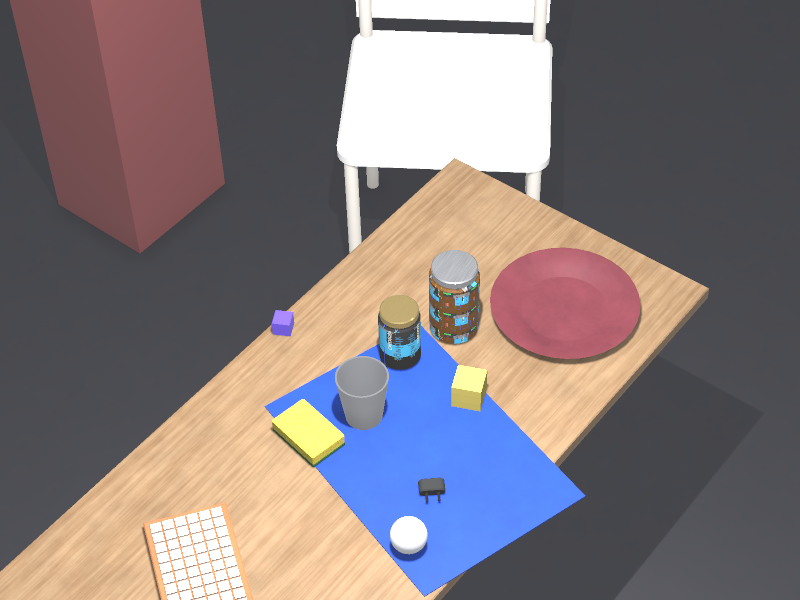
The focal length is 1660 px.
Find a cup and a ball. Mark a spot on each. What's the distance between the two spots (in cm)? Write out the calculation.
Cup: at (362, 390), depth ≈ 269.5 cm
Ball: at (408, 535), depth ≈ 247.5 cm
Gap in the image plane ≈ 21.6 cm
Depth gap = 269.5 − 247.5 = 22.0 cm
Distance = √(gap in the image plane² + depth gap²) = √(21.6² + 22.0²) = 30.8 cm
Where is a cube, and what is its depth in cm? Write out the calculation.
Location: (469, 388)
Edge pixels: (465, 408), (472, 367)
Span in the image = √((472 − 465)² + (408 − 367)²) = 42 px
True span ≈ 6.8 cm
Depth = focal length × true span / span in the image = 1660 × 6.8 / 42 = 268.8 cm
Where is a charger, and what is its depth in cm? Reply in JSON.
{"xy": [431, 487], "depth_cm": 257.6}
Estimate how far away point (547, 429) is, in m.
2.671
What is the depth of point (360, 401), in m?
2.602
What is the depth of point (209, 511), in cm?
255.9
